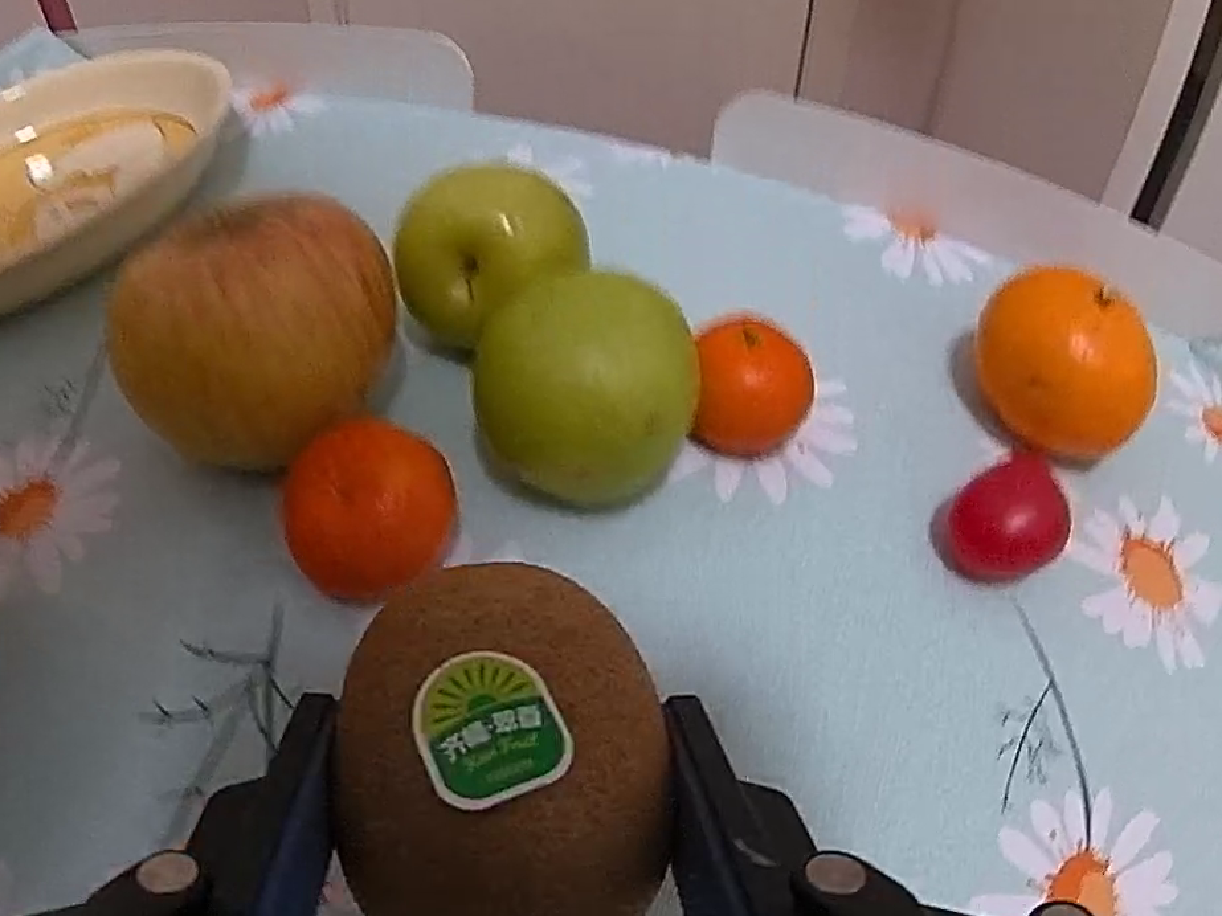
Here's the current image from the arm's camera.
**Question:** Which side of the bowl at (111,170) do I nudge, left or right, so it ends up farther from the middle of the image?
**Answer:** Right

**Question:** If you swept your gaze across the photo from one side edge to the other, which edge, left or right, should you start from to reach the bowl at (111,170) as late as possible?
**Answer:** Right

